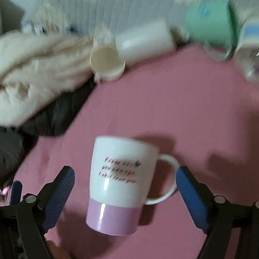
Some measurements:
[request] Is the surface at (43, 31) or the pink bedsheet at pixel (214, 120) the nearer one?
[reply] The pink bedsheet at pixel (214, 120) is the nearer one.
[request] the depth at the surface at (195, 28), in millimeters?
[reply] 204 millimeters, roughly.
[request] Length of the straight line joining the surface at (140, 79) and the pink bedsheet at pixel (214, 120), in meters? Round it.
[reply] I'd say 0.17 meters.
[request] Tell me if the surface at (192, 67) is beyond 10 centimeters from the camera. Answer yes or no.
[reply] Yes
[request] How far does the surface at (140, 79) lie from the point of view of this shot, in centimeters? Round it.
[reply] It's 29 centimeters away.
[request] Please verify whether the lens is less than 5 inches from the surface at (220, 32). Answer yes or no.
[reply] No
